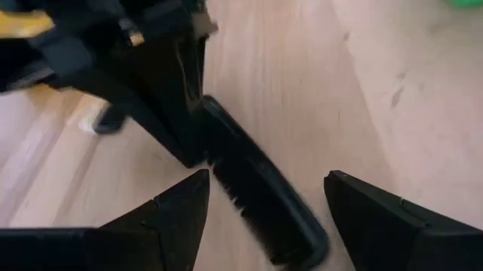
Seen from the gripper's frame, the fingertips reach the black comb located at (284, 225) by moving 0.3 inches right, 0.8 inches down and 0.3 inches back.
